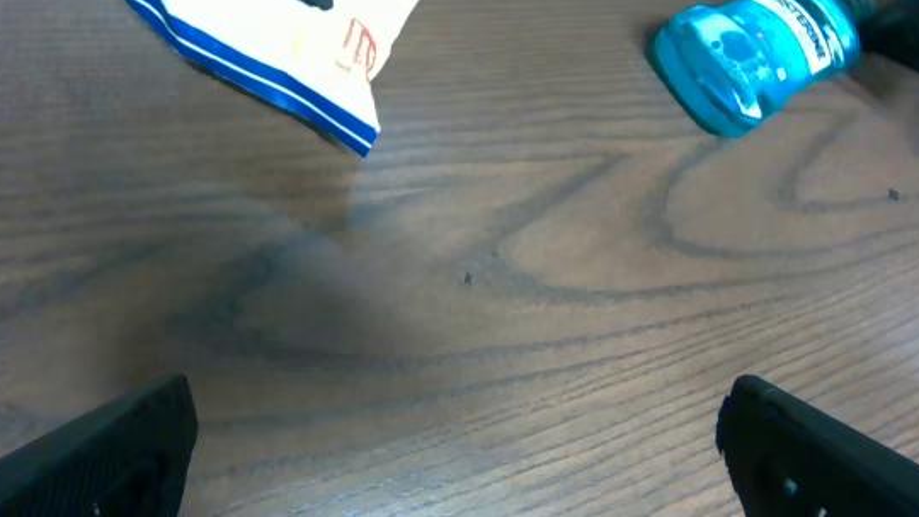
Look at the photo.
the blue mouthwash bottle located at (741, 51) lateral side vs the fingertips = right
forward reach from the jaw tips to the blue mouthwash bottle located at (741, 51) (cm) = 22.5
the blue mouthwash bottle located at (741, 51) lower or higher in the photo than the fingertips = higher
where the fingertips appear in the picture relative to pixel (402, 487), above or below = above
